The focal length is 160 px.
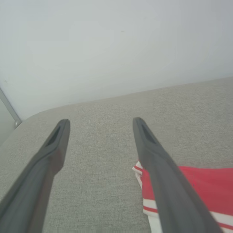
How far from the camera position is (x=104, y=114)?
0.401 metres

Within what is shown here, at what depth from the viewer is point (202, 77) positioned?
24.31 inches

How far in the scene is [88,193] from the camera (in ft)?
0.768

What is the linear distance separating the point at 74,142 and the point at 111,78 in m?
0.371

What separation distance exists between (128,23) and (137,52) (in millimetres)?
101

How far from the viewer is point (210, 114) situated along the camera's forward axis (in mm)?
319

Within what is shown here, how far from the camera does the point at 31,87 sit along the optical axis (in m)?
0.668

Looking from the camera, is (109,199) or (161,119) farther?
(161,119)

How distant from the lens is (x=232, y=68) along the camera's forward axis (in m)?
0.596

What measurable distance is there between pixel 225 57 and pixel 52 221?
0.701m

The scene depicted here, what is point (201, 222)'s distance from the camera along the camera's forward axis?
1.99 inches

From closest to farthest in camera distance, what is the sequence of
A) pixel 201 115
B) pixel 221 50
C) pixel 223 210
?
pixel 223 210, pixel 201 115, pixel 221 50

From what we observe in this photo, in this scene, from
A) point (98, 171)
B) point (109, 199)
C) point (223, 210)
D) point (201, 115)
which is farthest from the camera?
point (201, 115)

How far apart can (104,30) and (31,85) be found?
38.5 centimetres

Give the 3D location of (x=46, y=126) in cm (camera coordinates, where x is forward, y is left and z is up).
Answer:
(42.1, 18.7, -2.7)

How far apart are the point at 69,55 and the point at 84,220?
0.545 m

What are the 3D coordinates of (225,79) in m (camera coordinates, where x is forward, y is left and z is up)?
(0.438, -0.300, 0.102)

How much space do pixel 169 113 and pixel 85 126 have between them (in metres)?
0.190

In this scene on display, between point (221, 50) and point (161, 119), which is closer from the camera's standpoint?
point (161, 119)

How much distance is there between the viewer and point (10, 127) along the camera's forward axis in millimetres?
699

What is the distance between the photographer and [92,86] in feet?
2.150

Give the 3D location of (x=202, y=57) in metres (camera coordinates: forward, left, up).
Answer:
(0.578, -0.314, 0.214)

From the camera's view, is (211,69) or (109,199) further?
(211,69)
